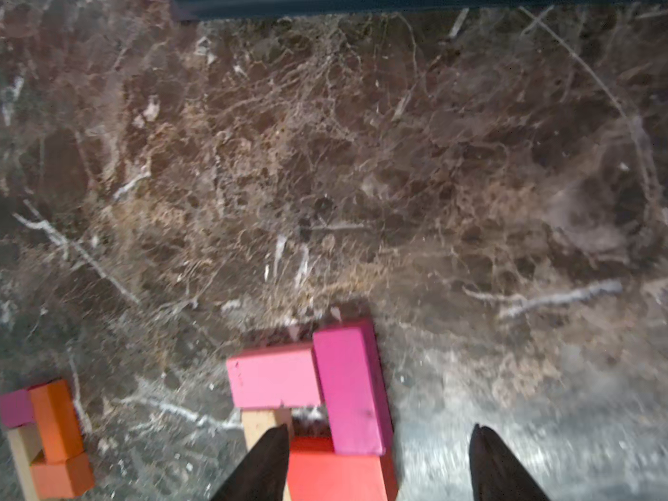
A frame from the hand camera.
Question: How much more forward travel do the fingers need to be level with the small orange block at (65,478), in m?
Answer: 0.097 m

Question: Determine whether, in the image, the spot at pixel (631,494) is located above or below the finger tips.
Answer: below

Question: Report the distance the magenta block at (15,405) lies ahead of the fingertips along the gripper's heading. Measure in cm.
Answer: 13.5 cm

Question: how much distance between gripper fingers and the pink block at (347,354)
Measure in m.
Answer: 0.066 m

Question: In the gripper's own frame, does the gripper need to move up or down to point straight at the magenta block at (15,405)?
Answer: down

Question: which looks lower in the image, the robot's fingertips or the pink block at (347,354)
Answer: the robot's fingertips

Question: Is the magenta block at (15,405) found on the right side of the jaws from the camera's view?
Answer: no

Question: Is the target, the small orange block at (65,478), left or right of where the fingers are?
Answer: left

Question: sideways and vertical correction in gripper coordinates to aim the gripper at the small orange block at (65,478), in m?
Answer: left by 0.260 m, then down by 0.182 m

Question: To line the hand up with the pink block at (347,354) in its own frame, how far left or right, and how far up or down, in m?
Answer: left by 0.015 m, then down by 0.022 m

